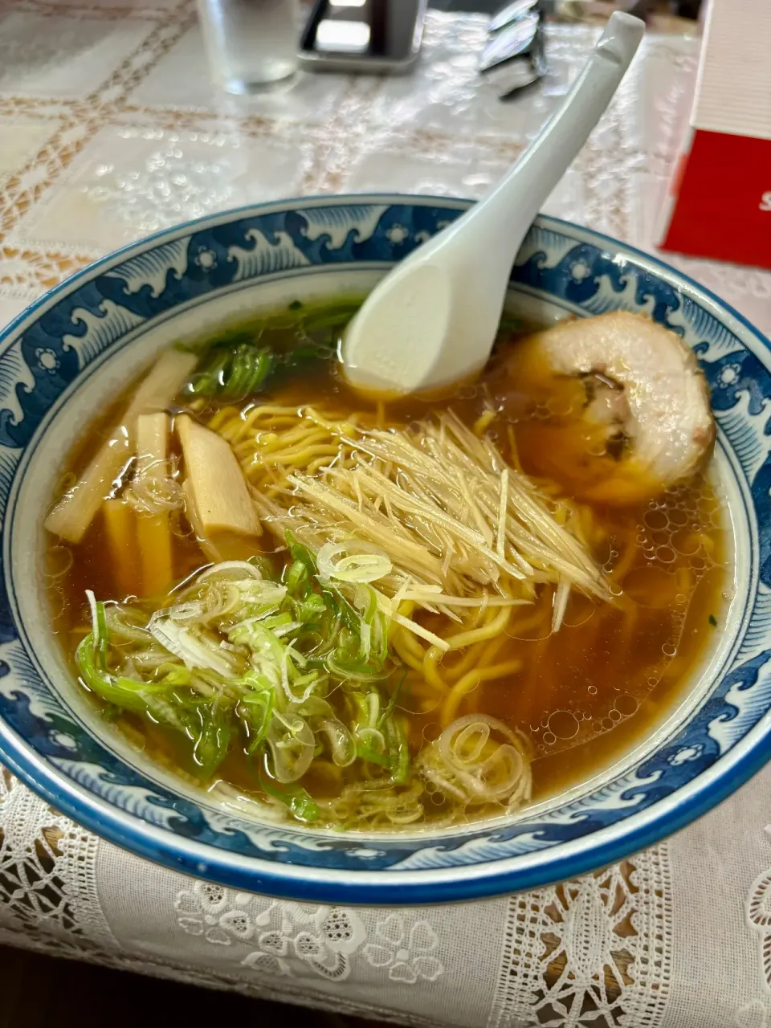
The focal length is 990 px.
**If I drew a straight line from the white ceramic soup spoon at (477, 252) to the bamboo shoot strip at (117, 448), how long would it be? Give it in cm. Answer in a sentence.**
As the crow flies, the white ceramic soup spoon at (477, 252) to the bamboo shoot strip at (117, 448) is 11 cm.

